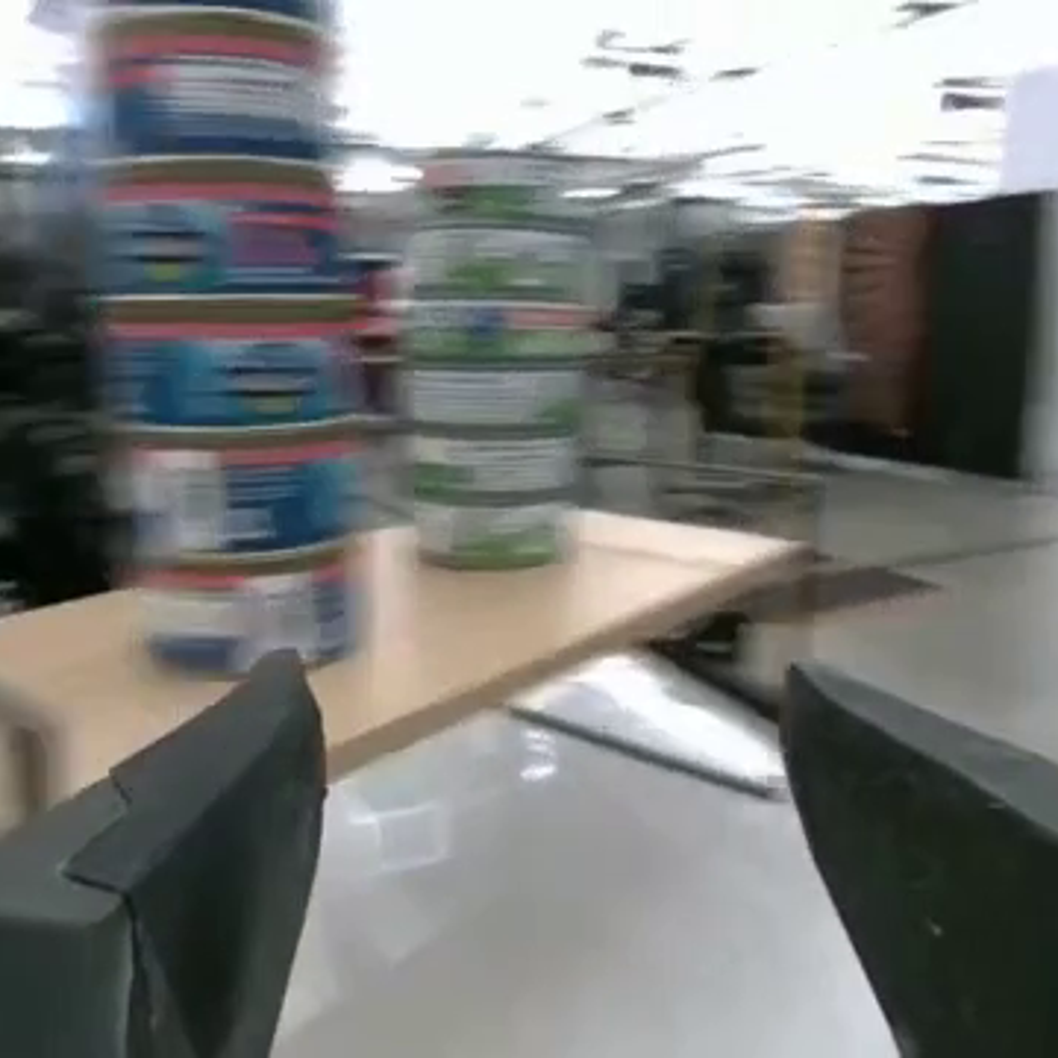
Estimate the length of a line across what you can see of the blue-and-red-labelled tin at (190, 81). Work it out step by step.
Actual span: about 6.7 cm
Opposite edges: (105, 79), (323, 86)
Span in the image = sqrt((323 - 105)^2 + (86 - 79)^2) = 218 px
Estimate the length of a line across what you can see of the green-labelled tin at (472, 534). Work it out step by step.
Actual span: about 7.1 cm
Opposite edges: (418, 534), (565, 534)
Span in the image = 565 - 418 = 147 px
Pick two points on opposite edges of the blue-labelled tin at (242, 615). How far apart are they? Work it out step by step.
Actual span: about 7.1 cm
Opposite edges: (150, 627), (354, 601)
Span in the image = sqrt((354 - 150)^2 + (627 - 601)^2) = 206 px
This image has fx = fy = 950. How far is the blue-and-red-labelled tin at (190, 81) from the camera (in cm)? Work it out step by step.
Depth = focal length * actual span / span in the image = 950 * 6.7 / 218 = 29.2 cm
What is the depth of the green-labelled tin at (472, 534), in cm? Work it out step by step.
Depth = focal length * actual span / span in the image = 950 * 7.1 / 147 = 45.9 cm
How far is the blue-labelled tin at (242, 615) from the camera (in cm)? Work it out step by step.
Depth = focal length * actual span / span in the image = 950 * 7.1 / 206 = 32.7 cm
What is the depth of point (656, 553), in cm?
49.1
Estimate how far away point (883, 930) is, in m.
0.085
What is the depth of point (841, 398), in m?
5.470
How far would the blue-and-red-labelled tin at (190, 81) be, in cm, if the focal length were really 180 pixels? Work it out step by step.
Depth = focal length * actual span / span in the image = 180 * 6.7 / 218 = 5.5 cm
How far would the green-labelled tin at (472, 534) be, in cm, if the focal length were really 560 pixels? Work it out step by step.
Depth = focal length * actual span / span in the image = 560 * 7.1 / 147 = 27.0 cm
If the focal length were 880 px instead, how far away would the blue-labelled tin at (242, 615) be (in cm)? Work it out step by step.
Depth = focal length * actual span / span in the image = 880 * 7.1 / 206 = 30.3 cm
